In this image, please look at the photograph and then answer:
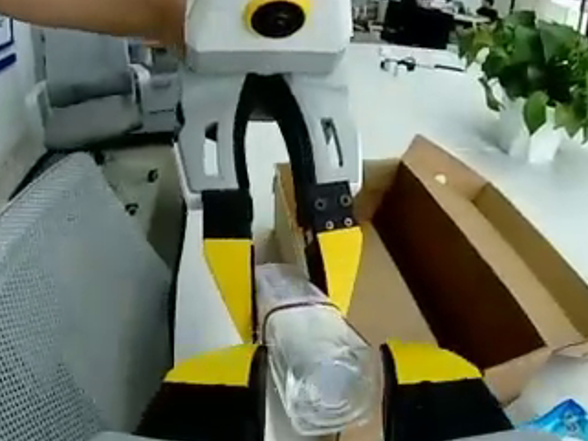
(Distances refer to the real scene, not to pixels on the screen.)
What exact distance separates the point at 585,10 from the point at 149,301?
22.807 ft

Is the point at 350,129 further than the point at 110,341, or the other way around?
the point at 110,341

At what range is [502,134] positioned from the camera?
0.702 metres

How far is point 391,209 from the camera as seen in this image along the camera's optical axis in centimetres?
46.1

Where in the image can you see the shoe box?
[486,238]

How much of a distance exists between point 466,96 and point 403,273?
844mm

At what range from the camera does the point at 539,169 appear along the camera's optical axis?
2.098 feet

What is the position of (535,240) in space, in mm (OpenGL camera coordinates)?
(289, -32, -401)

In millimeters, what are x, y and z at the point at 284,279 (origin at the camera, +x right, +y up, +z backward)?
(-4, -25, -161)

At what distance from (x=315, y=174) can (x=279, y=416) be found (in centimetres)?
20.5

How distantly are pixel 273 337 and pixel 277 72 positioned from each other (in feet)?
0.400

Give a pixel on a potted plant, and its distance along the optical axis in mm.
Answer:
[550,74], 526 mm

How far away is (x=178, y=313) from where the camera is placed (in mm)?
358

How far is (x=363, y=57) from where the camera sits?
137.9cm

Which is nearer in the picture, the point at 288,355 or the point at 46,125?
the point at 288,355

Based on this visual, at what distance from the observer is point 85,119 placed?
159.9cm

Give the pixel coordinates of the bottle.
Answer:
(317, 381)

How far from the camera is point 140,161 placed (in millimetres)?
2179

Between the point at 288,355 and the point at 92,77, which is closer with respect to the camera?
the point at 288,355

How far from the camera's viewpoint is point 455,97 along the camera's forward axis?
3.259 feet
